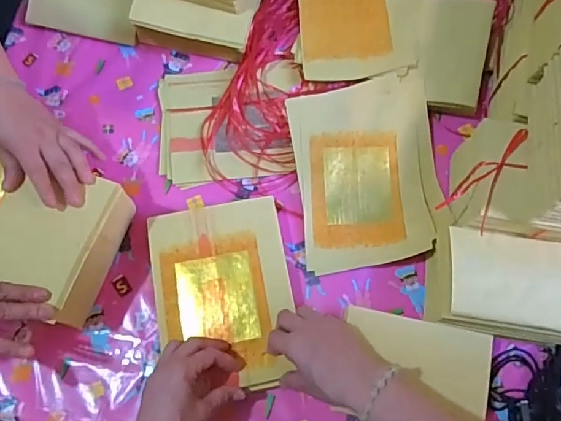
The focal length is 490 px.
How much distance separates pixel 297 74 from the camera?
708 mm

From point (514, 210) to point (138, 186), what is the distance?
1.546 feet

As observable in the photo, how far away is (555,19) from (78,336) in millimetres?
669

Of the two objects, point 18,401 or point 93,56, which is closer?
point 18,401

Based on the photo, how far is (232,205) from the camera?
617 millimetres

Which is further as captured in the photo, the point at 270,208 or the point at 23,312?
the point at 270,208

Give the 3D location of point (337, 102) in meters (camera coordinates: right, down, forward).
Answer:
(0.078, -0.145, 0.656)

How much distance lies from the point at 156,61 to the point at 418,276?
0.479 m

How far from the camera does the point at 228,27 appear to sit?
26.24 inches

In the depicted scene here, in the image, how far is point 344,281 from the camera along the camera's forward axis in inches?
24.61

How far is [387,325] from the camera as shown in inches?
21.40

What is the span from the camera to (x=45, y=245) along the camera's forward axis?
528 millimetres

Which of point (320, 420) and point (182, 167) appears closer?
point (320, 420)

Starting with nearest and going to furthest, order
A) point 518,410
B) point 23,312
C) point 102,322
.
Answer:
1. point 23,312
2. point 518,410
3. point 102,322

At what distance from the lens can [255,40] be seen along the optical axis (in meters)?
0.707

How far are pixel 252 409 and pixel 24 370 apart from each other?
27.4 cm

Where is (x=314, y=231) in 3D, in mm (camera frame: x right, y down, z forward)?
(45, 27, 638)

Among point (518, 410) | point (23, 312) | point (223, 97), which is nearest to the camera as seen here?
point (23, 312)

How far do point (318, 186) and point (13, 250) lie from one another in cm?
35.9

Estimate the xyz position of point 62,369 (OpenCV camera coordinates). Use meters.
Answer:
(-0.260, 0.190, 0.600)

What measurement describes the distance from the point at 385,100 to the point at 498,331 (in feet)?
1.072

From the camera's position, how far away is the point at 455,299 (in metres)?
0.516

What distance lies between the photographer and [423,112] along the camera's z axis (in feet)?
2.162
